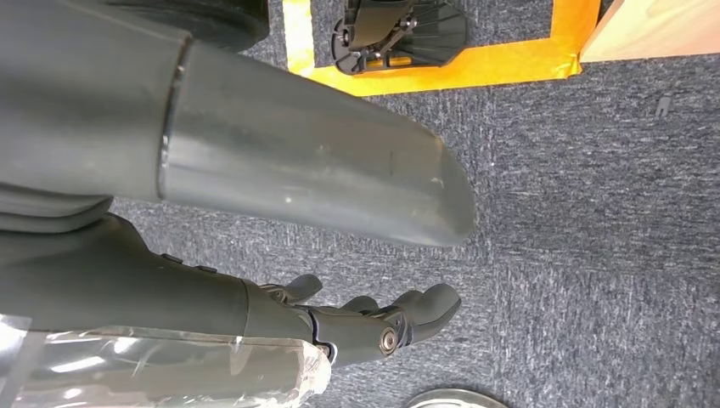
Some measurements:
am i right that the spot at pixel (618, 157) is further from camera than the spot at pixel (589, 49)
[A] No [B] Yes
B
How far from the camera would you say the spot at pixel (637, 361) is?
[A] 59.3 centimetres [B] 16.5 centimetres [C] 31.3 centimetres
A
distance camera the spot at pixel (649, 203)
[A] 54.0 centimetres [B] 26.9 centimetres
A
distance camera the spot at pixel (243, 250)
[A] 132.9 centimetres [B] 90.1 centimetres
B
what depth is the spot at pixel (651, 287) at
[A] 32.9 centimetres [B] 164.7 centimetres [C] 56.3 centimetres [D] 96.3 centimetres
C
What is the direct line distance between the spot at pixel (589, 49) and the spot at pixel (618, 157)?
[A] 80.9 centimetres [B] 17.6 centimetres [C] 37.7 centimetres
B
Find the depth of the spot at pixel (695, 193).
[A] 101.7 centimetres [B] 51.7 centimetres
B
